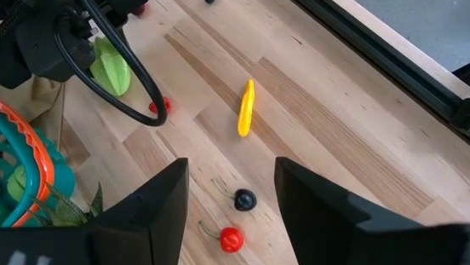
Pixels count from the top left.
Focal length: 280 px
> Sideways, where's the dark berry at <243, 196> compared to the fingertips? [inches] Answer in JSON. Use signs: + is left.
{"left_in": -1.0}
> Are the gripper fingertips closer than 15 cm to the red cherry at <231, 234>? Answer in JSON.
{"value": false}
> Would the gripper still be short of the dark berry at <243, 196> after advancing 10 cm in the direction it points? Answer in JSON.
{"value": true}
